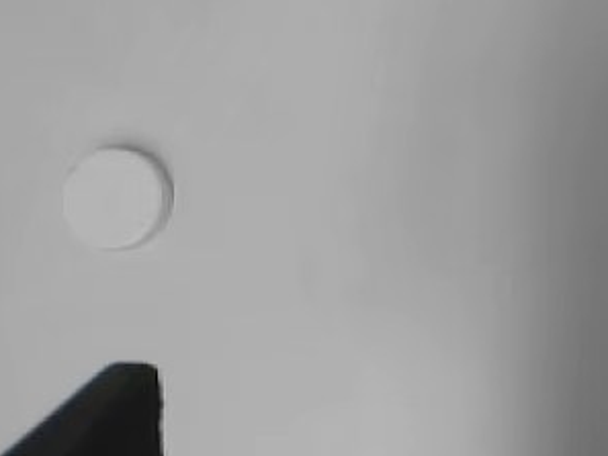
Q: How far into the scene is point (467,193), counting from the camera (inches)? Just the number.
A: 15.0
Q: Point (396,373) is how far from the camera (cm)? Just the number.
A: 38.1
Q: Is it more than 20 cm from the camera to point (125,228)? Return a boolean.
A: True
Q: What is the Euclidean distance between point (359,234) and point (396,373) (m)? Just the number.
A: 0.055
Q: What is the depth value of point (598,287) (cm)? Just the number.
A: 37.1
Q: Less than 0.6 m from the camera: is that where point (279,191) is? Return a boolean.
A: True
